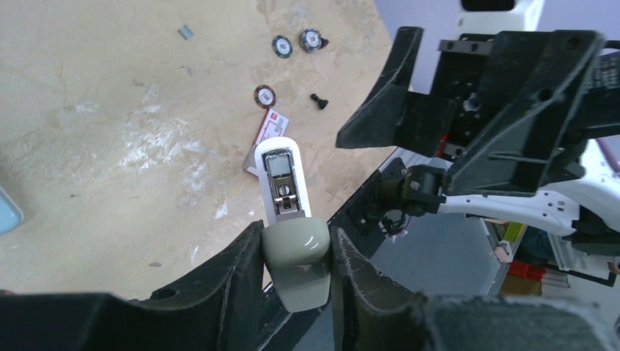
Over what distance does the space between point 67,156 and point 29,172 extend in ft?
0.122

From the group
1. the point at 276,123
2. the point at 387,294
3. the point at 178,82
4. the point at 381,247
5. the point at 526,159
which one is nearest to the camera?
the point at 387,294

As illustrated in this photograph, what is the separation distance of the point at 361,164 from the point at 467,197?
0.212 metres

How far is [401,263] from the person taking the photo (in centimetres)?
68.9

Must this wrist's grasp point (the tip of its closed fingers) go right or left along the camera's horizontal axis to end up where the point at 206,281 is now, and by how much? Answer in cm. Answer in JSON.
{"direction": "left", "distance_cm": 2.0}

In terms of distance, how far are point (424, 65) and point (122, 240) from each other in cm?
71.4

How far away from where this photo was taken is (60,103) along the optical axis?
0.358 meters

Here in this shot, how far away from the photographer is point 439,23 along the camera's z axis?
26.61 inches

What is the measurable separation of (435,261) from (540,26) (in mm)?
534

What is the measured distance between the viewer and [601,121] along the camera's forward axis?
24.2 centimetres

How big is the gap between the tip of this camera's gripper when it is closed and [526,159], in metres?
0.153

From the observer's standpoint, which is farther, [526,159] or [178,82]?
[178,82]

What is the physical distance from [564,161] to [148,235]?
0.472 metres

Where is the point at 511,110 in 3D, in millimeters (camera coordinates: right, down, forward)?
(116, -40, 184)

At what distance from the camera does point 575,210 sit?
1.506ft

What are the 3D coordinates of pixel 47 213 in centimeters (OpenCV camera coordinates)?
(-29.6, 3.9, 34.4)

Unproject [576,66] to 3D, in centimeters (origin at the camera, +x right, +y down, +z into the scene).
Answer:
(14.8, -6.3, 17.5)

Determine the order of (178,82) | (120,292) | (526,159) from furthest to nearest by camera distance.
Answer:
(178,82) → (120,292) → (526,159)

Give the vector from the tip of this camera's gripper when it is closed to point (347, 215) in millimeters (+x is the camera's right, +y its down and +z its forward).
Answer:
(71, 47, 460)

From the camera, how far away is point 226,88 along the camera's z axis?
1.578ft

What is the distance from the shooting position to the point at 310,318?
0.535 m

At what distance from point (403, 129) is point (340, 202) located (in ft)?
1.124

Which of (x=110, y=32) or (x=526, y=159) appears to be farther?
(x=110, y=32)

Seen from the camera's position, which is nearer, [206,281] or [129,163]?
[206,281]

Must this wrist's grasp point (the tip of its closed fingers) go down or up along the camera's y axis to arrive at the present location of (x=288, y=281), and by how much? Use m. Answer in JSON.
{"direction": "down", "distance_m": 0.021}

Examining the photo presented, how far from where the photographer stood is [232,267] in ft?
0.297

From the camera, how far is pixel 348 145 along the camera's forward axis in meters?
0.241
